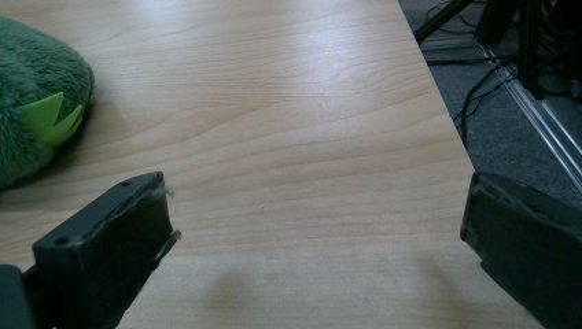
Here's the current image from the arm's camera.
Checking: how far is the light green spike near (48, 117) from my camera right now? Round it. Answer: Approximately 0.14 m
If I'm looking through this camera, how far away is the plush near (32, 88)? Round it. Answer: Approximately 0.13 m
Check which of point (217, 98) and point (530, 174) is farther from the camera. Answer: Point (530, 174)
